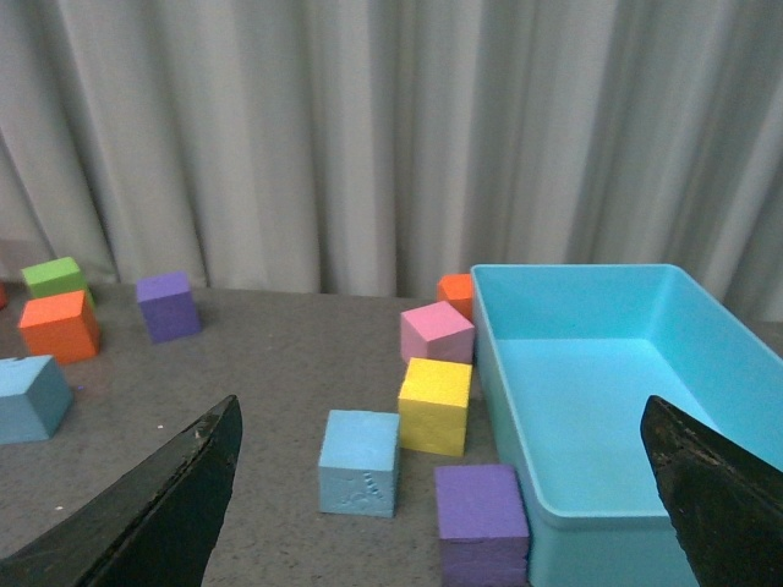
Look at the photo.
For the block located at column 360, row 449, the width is 6.1 cm.
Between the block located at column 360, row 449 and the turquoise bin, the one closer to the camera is the block.
